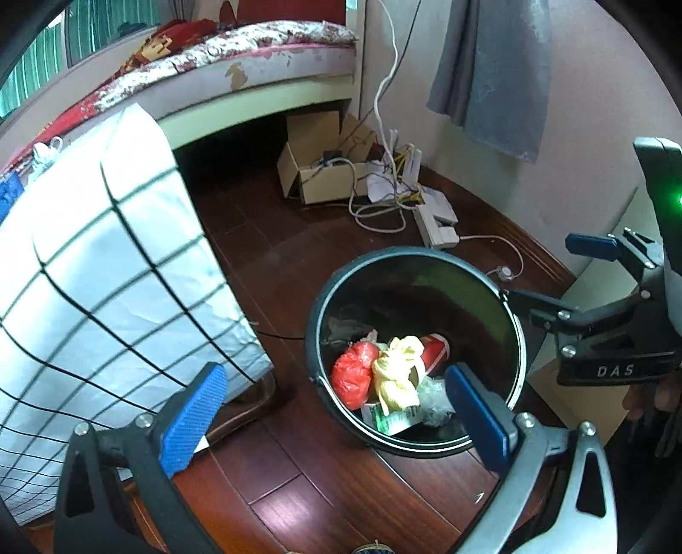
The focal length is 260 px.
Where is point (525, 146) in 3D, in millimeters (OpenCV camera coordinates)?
(383, -286, 352)

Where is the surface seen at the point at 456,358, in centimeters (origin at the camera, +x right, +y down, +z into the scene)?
(19.3, 10.7, 36.4)

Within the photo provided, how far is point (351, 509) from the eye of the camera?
1.042 ft

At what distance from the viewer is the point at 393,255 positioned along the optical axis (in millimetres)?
306

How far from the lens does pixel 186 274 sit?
0.121m

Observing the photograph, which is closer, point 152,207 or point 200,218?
point 152,207

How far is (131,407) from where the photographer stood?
0.148 m

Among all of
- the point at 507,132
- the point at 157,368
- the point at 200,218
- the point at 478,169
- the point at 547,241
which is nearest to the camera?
the point at 157,368

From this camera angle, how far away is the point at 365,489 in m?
0.340

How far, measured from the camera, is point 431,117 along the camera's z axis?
2.100 feet

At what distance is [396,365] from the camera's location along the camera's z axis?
0.341 metres

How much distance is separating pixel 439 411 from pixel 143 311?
1.108 ft

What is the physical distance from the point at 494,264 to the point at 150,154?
748 millimetres

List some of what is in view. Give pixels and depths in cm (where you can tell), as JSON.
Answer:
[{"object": "crumpled yellow bag", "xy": [394, 375], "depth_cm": 33.4}, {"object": "open cardboard box", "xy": [324, 171], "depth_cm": 67.6}, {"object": "black round bin", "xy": [318, 307], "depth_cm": 26.5}, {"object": "green-and-white printed wrapper", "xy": [390, 420], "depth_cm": 32.6}, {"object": "red bag", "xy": [354, 377], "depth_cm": 32.6}, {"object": "bed", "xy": [239, 64]}]

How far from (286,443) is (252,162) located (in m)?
0.993

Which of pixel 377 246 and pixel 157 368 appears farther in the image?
pixel 377 246

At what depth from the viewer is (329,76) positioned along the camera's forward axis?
2.088 feet

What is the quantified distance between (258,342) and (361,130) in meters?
0.755
